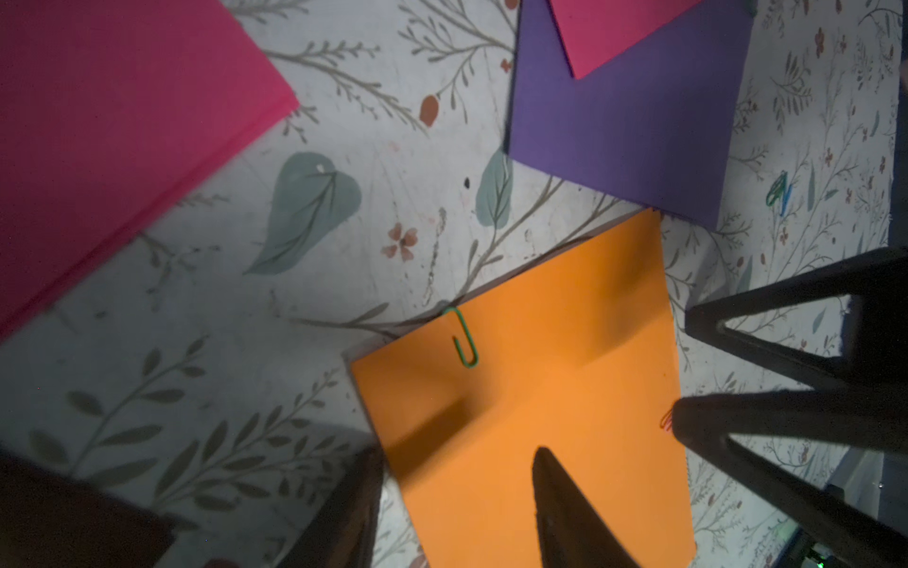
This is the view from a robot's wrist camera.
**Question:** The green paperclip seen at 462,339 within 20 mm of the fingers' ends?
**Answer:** No

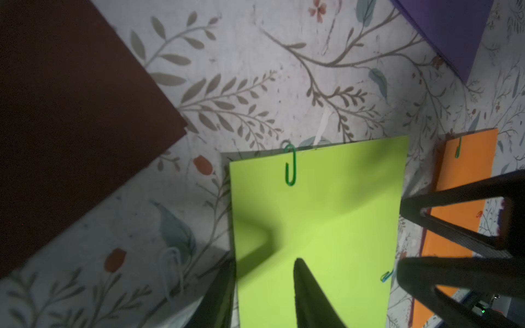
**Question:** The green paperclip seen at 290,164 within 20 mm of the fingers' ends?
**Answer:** No

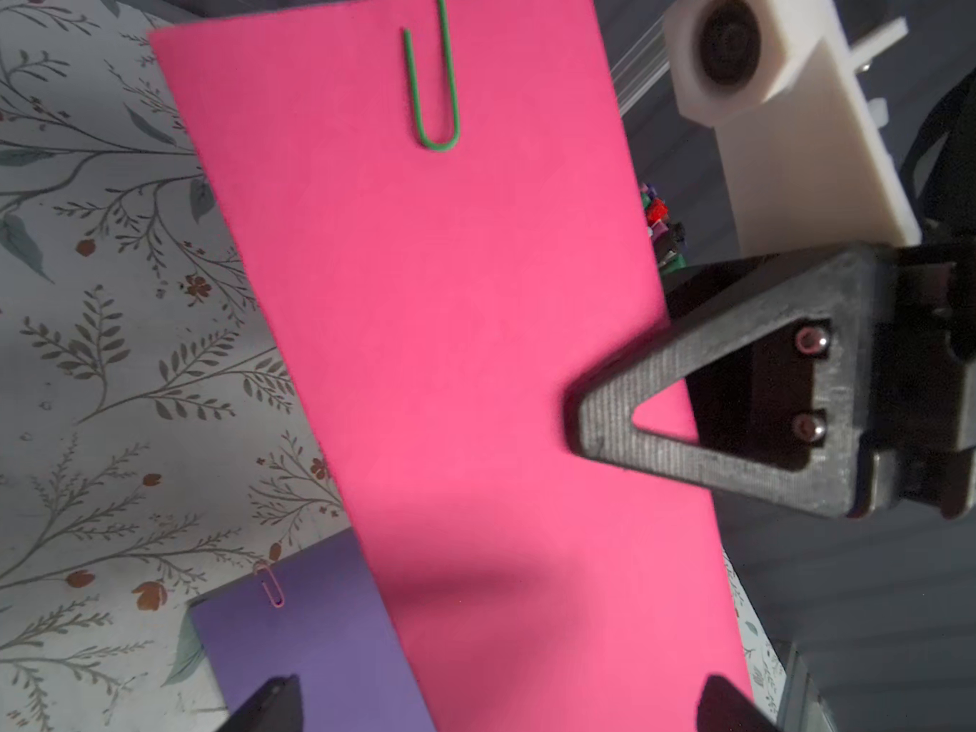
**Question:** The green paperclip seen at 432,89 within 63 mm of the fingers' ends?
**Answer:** No

